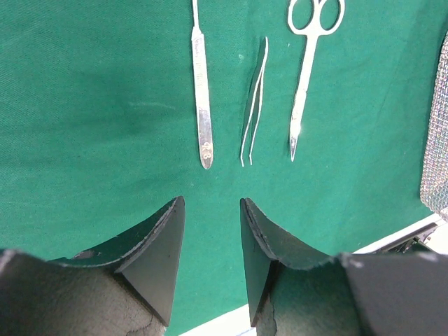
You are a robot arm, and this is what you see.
Tell me the sideways offset of the steel scissors at <313, 29> relative to the end effector. A rough figure will do. 0.07 m right
Tell me the sideways offset of the tweezers at <255, 96> relative to the end effector. A rough figure will do. 0.03 m right
What's the along-axis gap between the gripper tips and the steel scissors at <313, 29>? A rough figure will do. 0.13 m
